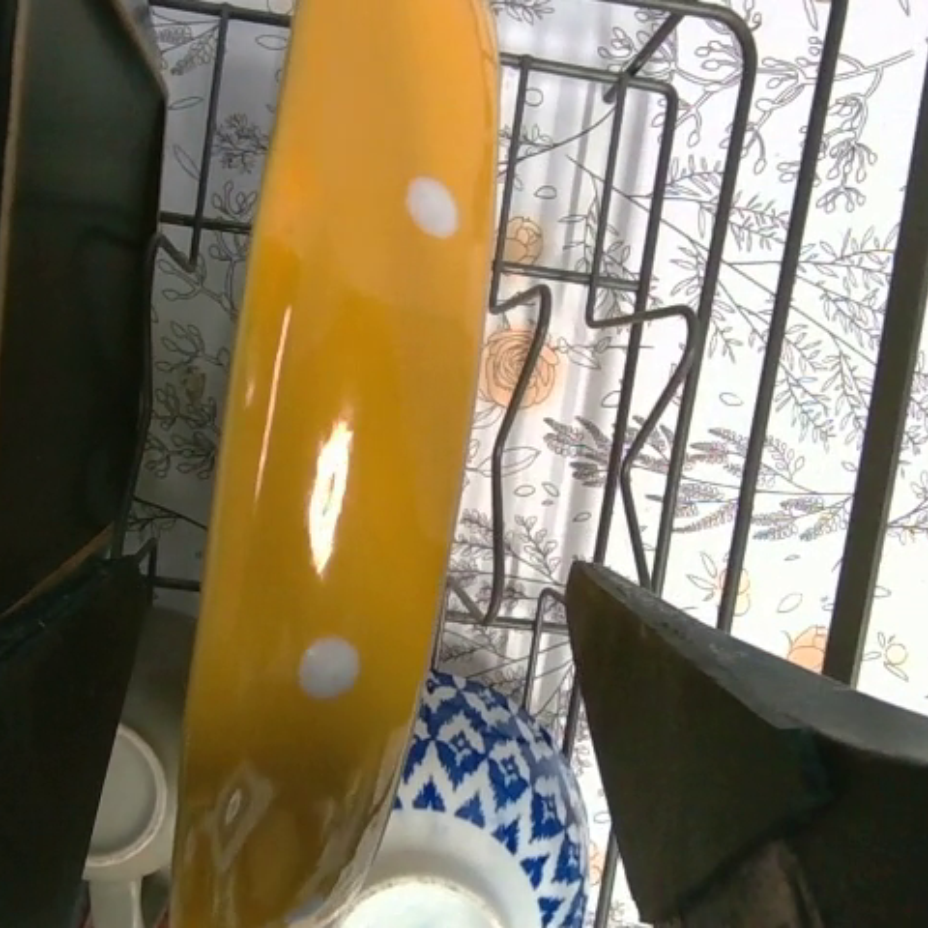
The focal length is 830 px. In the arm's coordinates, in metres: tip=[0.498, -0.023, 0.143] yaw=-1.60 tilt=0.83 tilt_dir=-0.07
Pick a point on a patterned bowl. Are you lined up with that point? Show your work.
Patterned bowl: at (490, 764)
Going straight down, the gripper lands at: (345, 577)
Offset right in the picture: about 0.042 m
Offset up in the picture: about -0.064 m
Picture right, in the arm's axes = (cos(yaw), sin(yaw)) = (cos(-1.60), sin(-1.60)) = (-0.029, -1.000)
Picture up, in the arm's axes = (-sin(yaw), cos(yaw)) = (1.000, -0.029)
Move = offset right * picture right + offset up * picture up = 0.042 * (-0.029, -1.000) + (-0.064) * (1.000, -0.029) = (-0.065, -0.040) m
New position = tip + move = (0.498, -0.023) + (-0.065, -0.040) = (0.433, -0.063) m
Length of the move = sqrt((-0.065)^2 + (-0.040)^2) = 0.076 m
Lined up (within 0.02 m)? 0.076 >= 0.02, so no
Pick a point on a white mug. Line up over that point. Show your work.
White mug: at (136, 801)
Going straight down, the gripper lands at: (345, 577)
Offset right in the picture: about -0.050 m
Offset up in the picture: about -0.063 m
Picture right, in the arm's axes = (cos(yaw), sin(yaw)) = (cos(-1.60), sin(-1.60)) = (-0.029, -1.000)
Picture up, in the arm's axes = (-sin(yaw), cos(yaw)) = (1.000, -0.029)
Move = offset right * picture right + offset up * picture up = -0.050 * (-0.029, -1.000) + (-0.063) * (1.000, -0.029) = (-0.062, 0.052) m
New position = tip + move = (0.498, -0.023) + (-0.062, 0.052) = (0.436, 0.029) m
Length of the move = sqrt((-0.062)^2 + 0.052^2) = 0.081 m
Already lined up (within 0.02 m)? 0.081 >= 0.02, so no
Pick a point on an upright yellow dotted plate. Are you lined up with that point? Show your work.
Upright yellow dotted plate: at (347, 387)
Going straight down, the gripper lands at: (345, 577)
Offset right in the picture: about -0.002 m
Offset up in the picture: about 0.030 m
Picture right, in the arm's axes = (cos(yaw), sin(yaw)) = (cos(-1.60), sin(-1.60)) = (-0.029, -1.000)
Picture up, in the arm's axes = (-sin(yaw), cos(yaw)) = (1.000, -0.029)
Move = offset right * picture right + offset up * picture up = -0.002 * (-0.029, -1.000) + 0.030 * (1.000, -0.029) = (0.030, 0.001) m
New position = tip + move = (0.498, -0.023) + (0.030, 0.001) = (0.528, -0.022) m
Length of the move = sqrt(0.030^2 + 0.001^2) = 0.030 m
Lined up (within 0.02 m)? 0.030 >= 0.02, so no
